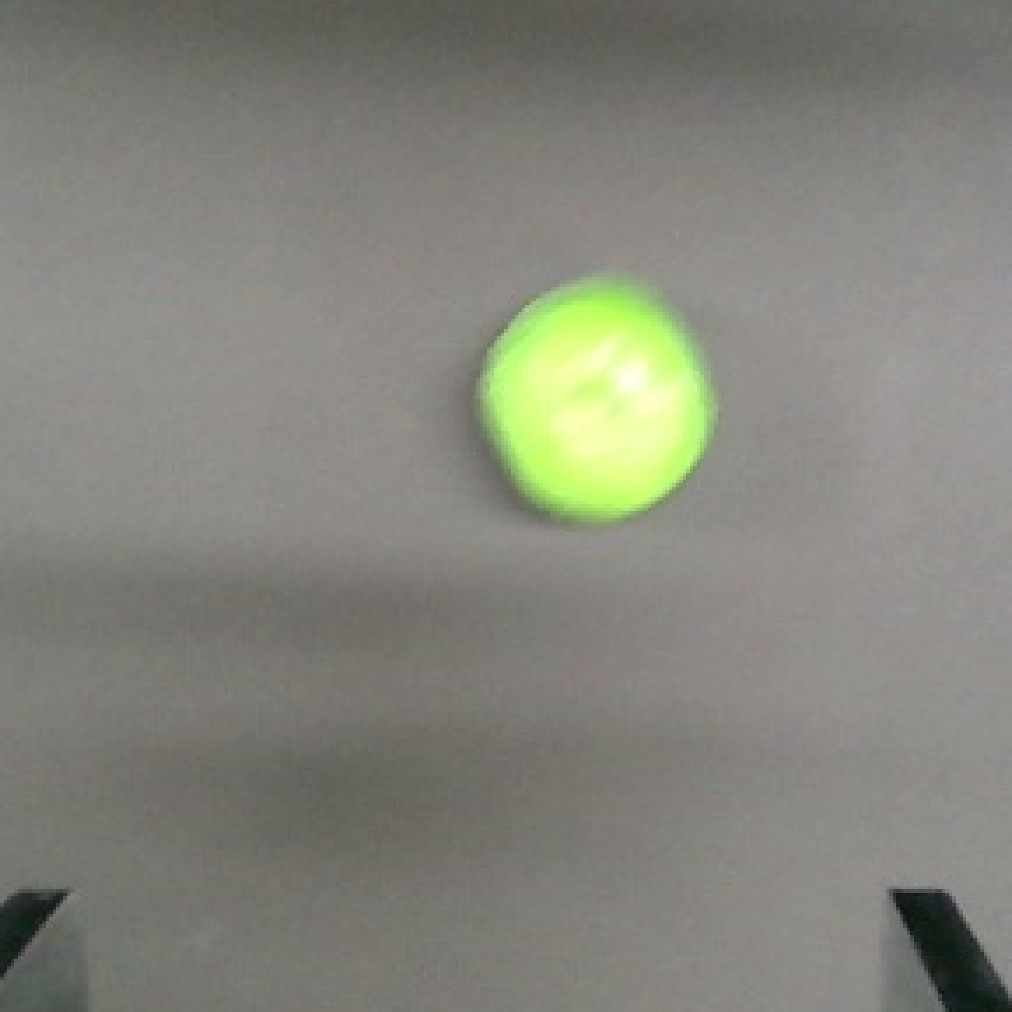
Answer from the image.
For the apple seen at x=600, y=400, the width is 0.067m.
